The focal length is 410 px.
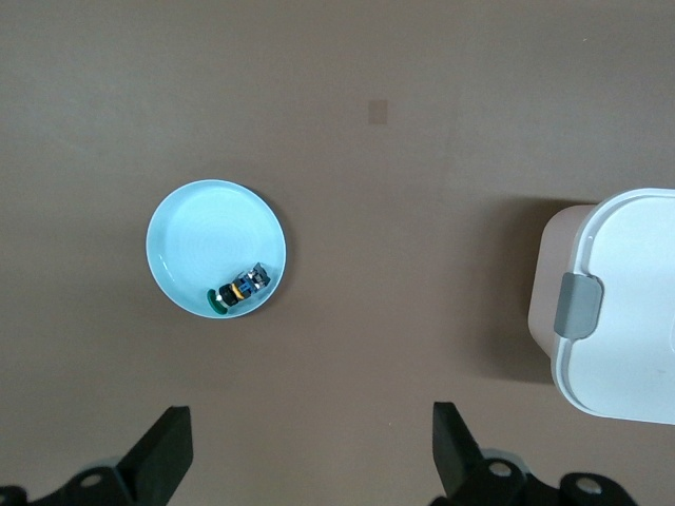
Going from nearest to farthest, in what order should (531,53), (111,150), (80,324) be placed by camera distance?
1. (531,53)
2. (111,150)
3. (80,324)

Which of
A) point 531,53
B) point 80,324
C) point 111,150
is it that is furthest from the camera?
point 80,324

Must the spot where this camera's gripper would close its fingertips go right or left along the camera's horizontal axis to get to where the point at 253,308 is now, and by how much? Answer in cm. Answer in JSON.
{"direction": "left", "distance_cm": 10.5}

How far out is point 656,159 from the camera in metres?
0.514

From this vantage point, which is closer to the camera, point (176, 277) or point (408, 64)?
point (408, 64)

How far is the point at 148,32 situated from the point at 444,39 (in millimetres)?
367

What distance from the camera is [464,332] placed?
56.5cm

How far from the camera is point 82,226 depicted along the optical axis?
552 millimetres

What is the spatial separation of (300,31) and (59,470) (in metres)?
0.727

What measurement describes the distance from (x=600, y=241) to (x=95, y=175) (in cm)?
60.0

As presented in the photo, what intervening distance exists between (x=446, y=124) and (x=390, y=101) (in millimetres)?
76

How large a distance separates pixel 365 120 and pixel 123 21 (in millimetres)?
324

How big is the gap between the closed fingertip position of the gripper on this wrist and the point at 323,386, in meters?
0.439

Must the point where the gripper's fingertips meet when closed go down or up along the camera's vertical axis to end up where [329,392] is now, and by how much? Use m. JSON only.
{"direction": "down", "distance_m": 0.132}

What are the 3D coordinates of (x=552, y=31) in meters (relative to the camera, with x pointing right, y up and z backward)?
(0.256, 0.275, -0.491)

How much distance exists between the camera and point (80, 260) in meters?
0.561

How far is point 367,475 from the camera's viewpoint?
2.001 ft

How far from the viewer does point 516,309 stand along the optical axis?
0.556 meters

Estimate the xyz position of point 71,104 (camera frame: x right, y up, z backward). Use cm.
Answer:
(-34.9, 19.8, -52.4)

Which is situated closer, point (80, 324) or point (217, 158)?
point (217, 158)

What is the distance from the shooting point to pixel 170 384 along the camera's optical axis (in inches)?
23.28

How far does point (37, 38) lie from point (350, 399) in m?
0.626

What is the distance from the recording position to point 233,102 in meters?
0.517

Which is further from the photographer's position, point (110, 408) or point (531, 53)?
point (110, 408)

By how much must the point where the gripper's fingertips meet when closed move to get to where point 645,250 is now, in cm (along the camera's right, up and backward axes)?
(29.8, 6.9, -21.7)

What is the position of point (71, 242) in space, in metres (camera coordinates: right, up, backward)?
(-0.370, 0.020, -0.557)

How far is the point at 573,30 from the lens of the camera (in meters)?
0.490
